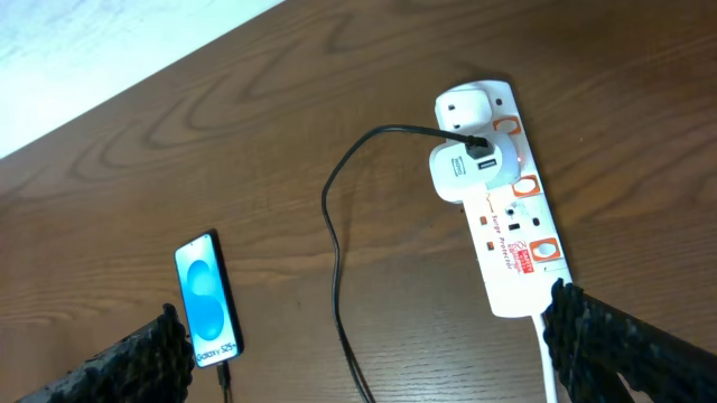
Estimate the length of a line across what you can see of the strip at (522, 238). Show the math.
Actual size ~ 6.5 cm
Endpoints: (476, 253), (555, 228)
Apparent size = sqrt((555 - 476)**2 + (253 - 228)**2) = 83 px
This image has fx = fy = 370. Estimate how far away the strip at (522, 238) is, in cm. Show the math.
Distance from the camera = focal length * actual size / apparent size = 370 * 6.5 / 83 = 29.0 cm
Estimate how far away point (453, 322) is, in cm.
33.6
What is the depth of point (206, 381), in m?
0.45
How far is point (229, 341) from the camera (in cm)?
43.5
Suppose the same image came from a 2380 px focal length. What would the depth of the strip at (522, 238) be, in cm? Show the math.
Distance from the camera = focal length * actual size / apparent size = 2380 * 6.5 / 83 = 186.4 cm
